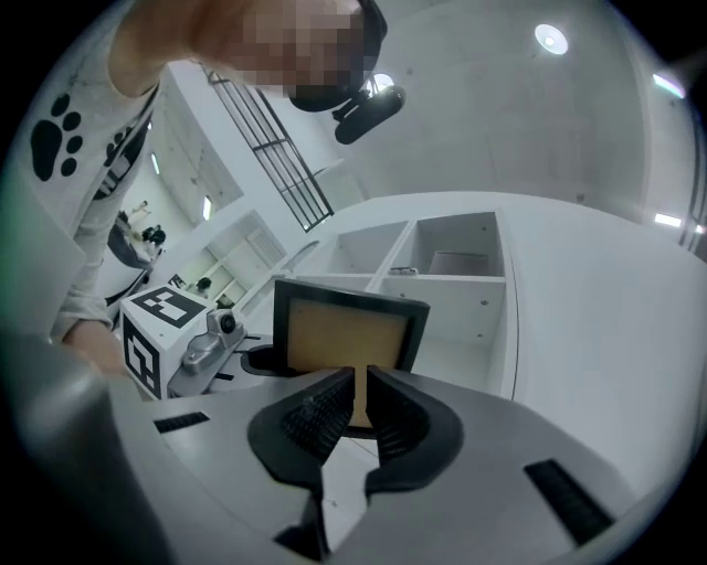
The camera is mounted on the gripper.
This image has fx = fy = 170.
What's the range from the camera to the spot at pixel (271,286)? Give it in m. About 0.735 m
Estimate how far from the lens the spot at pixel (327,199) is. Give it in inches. About 130.2 in
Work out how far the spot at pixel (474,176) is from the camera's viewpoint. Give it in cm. About 226.5 cm
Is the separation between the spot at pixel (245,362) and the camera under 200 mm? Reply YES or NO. YES
